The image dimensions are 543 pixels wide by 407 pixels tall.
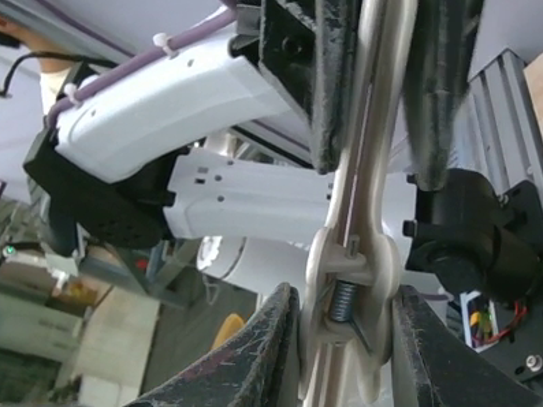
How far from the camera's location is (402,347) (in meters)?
0.106

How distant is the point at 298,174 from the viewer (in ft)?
1.566

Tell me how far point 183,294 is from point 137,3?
11.297ft

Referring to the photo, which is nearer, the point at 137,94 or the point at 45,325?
the point at 137,94

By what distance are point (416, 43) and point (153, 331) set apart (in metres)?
4.493

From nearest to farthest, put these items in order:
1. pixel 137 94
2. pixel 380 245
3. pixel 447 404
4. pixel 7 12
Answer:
1. pixel 447 404
2. pixel 380 245
3. pixel 137 94
4. pixel 7 12

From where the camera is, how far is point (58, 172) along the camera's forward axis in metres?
0.449

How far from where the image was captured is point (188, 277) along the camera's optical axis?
4083 millimetres

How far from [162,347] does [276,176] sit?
3.876 metres

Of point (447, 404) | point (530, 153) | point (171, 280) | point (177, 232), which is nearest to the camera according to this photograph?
point (447, 404)

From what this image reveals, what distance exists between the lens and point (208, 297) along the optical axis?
3.727m

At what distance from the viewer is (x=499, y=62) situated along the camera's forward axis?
69.9 cm

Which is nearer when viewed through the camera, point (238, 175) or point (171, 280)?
point (238, 175)

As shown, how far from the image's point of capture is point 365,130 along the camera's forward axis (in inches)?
5.22

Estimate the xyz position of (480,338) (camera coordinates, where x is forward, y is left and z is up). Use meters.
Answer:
(0.536, -0.198, -0.128)

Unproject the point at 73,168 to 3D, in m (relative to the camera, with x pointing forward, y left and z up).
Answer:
(0.449, 0.139, 0.025)

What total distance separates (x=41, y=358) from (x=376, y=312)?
5181 millimetres

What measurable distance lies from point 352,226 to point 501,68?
630mm

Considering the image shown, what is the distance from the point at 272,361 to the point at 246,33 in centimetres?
24.1

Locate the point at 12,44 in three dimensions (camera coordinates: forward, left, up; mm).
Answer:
(769, 306, 191)

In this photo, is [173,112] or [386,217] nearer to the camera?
[173,112]

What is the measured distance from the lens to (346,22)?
0.424 ft

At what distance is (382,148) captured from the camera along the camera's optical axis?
0.134 metres
